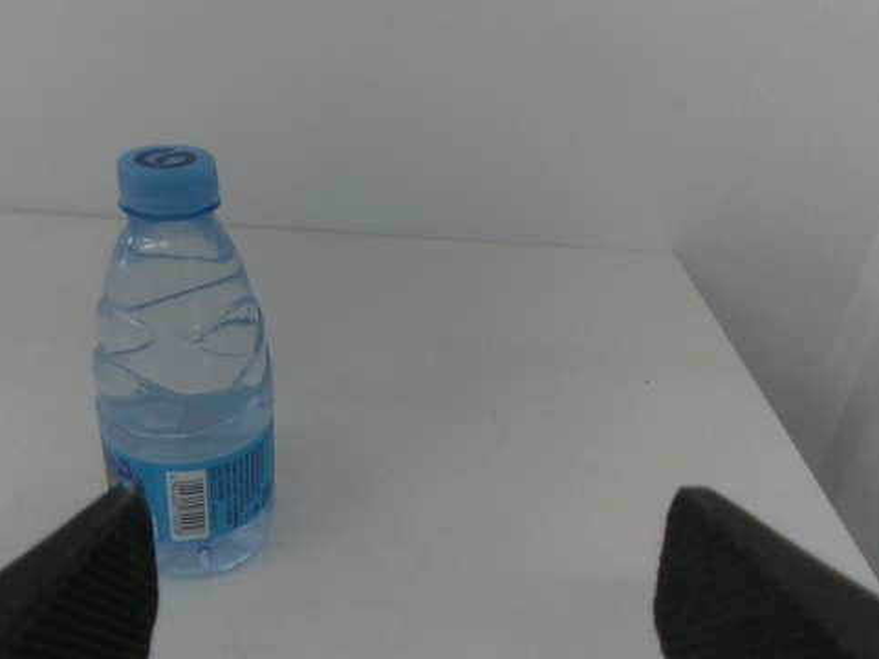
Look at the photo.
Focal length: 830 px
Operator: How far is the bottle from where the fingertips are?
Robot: 183 mm
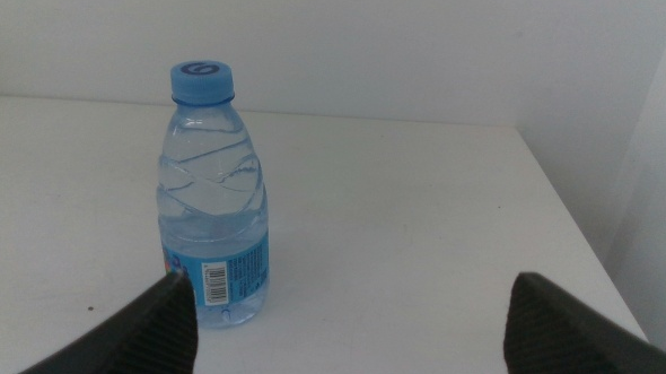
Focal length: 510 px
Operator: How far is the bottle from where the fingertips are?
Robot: 182 mm
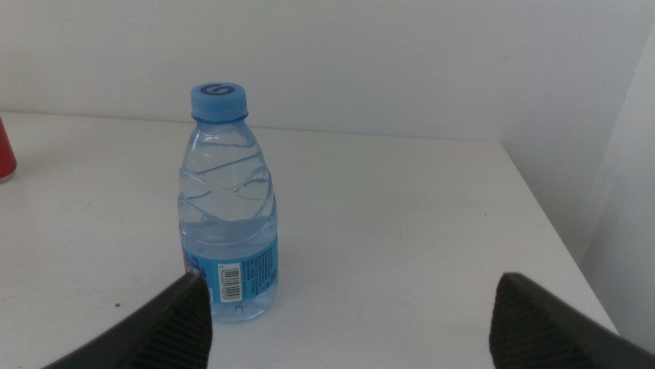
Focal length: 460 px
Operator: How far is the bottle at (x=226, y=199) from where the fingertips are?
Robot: 184 mm
